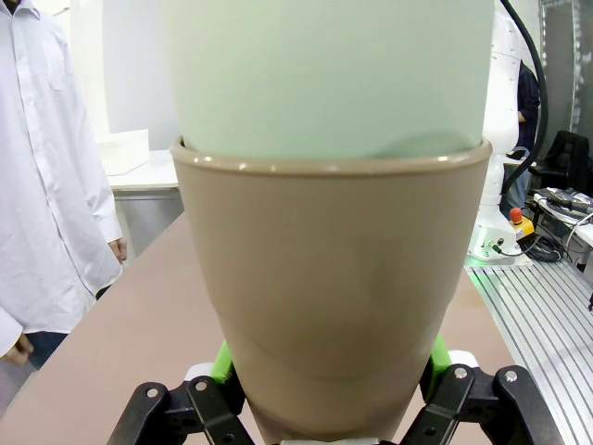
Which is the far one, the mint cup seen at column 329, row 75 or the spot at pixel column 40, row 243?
spot at pixel column 40, row 243

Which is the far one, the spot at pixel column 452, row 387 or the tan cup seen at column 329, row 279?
spot at pixel column 452, row 387

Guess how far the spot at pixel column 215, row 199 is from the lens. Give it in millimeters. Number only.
61

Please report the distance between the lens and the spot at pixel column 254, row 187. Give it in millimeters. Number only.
56

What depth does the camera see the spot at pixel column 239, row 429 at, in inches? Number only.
3.0

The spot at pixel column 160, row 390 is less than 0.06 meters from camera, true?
No

